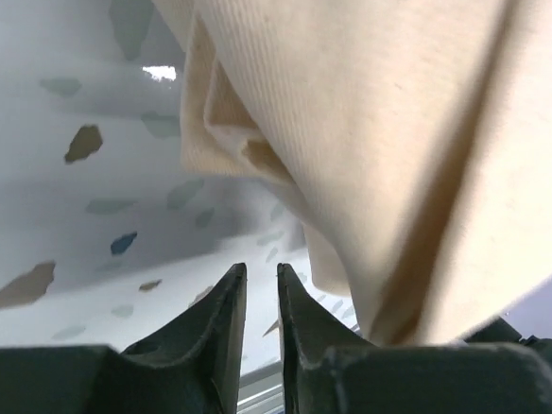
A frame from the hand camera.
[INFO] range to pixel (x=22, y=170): 9.6 centimetres
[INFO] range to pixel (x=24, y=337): 13.0 centimetres
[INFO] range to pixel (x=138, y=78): 9.7 centimetres
